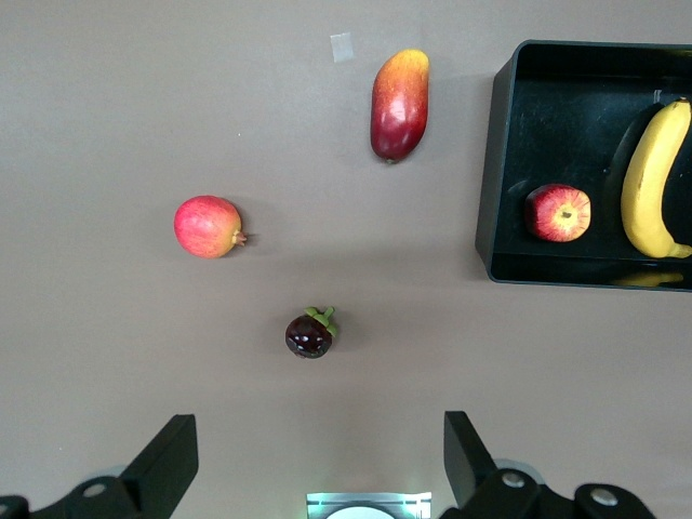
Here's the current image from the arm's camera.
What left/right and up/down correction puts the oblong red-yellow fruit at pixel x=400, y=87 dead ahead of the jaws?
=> 6.5 centimeters right; 22.7 centimeters up
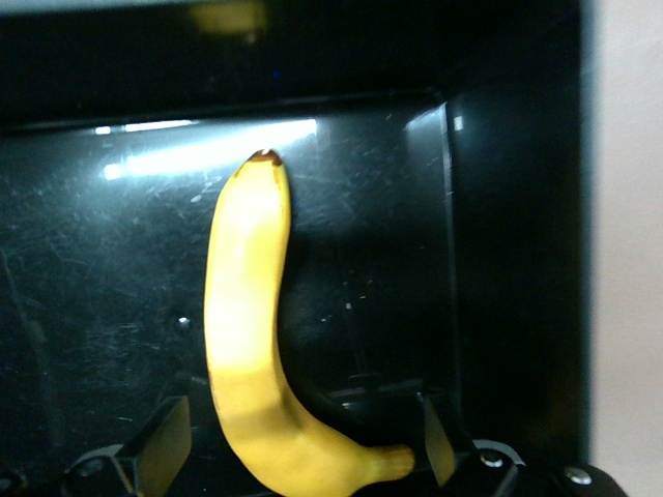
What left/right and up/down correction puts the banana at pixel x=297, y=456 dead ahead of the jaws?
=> 0.8 centimeters left; 4.1 centimeters down
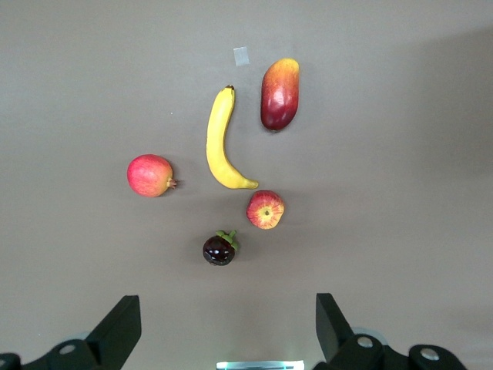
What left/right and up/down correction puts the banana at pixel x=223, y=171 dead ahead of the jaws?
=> 3.6 centimeters left; 5.9 centimeters up
